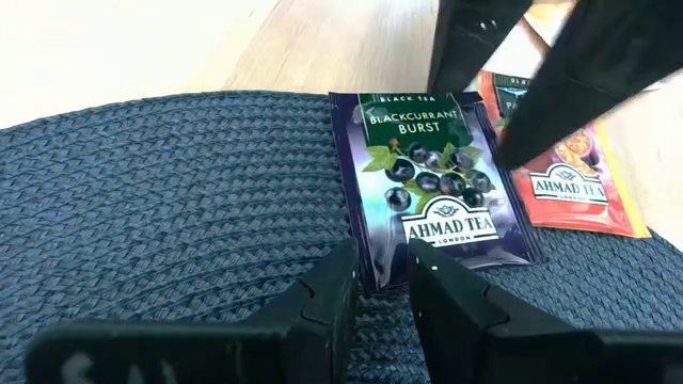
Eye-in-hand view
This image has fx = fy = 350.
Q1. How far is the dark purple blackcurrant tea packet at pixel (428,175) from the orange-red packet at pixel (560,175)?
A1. They're about 6.0 cm apart.

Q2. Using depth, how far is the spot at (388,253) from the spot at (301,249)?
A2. Roughly 2.8 cm.

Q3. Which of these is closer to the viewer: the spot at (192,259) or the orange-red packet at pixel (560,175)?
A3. The spot at (192,259) is closest.

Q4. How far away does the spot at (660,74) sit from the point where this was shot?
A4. Close to 9.7 cm.

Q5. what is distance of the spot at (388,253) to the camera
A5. 11.1 cm, roughly.

